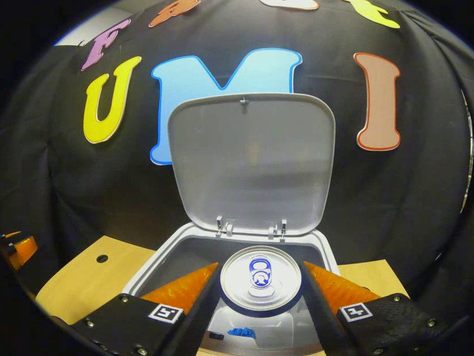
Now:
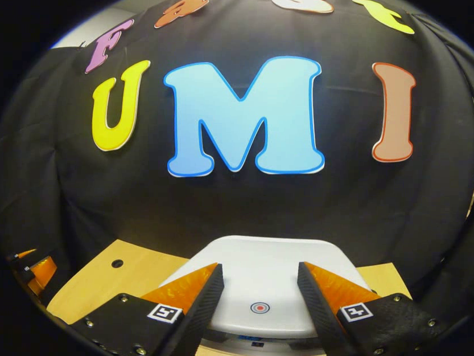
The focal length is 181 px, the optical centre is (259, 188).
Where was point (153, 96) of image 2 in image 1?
[141, 89]
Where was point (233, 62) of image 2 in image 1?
[217, 55]
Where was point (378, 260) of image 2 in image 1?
[370, 256]
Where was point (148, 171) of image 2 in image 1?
[132, 162]
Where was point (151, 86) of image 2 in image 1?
[140, 80]
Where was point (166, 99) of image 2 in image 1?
[152, 91]
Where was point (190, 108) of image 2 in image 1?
[173, 98]
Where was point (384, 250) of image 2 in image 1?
[376, 245]
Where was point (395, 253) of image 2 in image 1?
[387, 248]
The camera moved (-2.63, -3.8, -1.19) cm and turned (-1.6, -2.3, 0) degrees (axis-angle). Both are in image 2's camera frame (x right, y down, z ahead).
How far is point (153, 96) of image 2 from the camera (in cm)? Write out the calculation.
Same point in image 1: (141, 89)
Lens distortion: too large to triangulate
Depth by eye ≈ 32.9 cm
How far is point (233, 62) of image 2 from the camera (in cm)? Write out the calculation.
Same point in image 1: (217, 55)
Lens distortion: too large to triangulate
Depth by eye ≈ 29.5 cm
